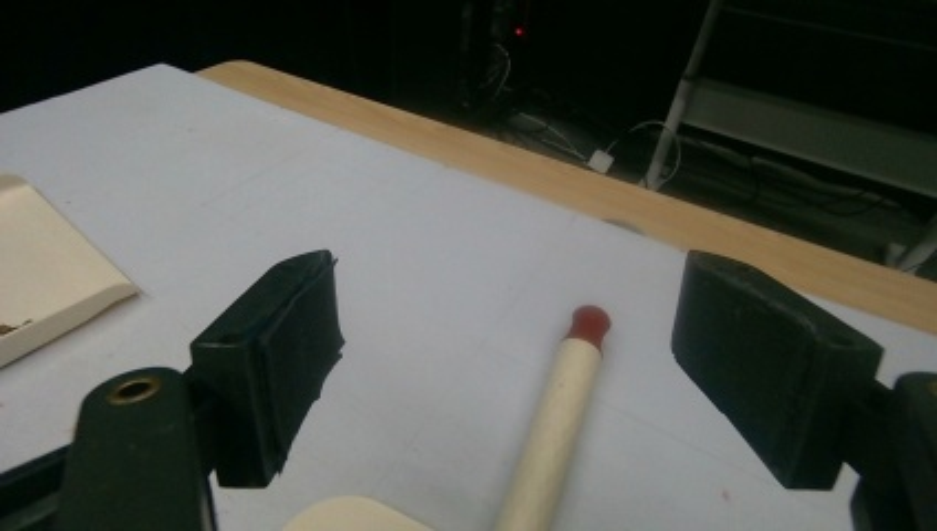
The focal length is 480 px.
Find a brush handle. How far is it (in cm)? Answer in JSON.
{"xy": [529, 507], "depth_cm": 19.4}
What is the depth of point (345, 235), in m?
0.338
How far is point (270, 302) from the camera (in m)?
0.075
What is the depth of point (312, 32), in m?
1.413
